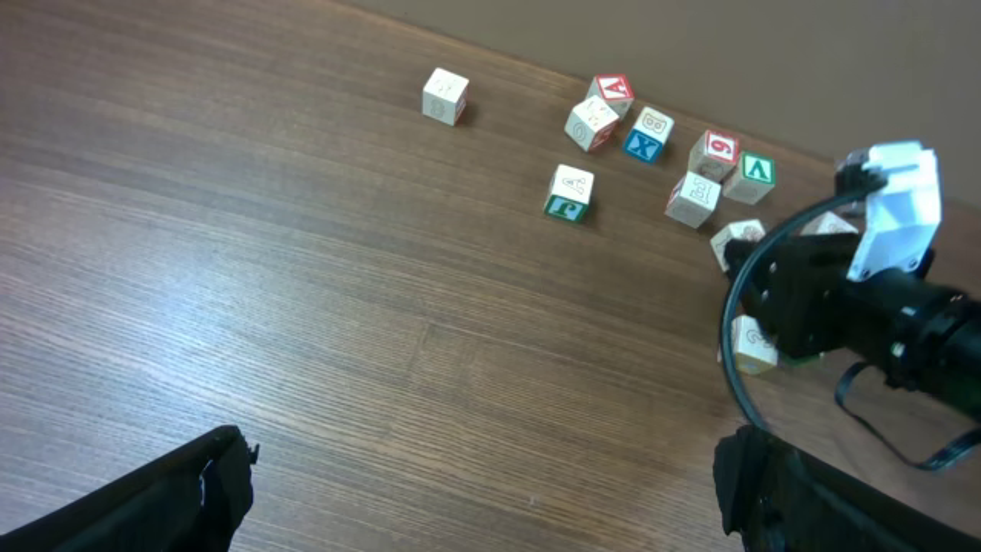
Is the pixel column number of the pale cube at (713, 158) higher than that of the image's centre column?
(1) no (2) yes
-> 2
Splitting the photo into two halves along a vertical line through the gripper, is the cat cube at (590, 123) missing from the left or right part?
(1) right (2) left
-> 2
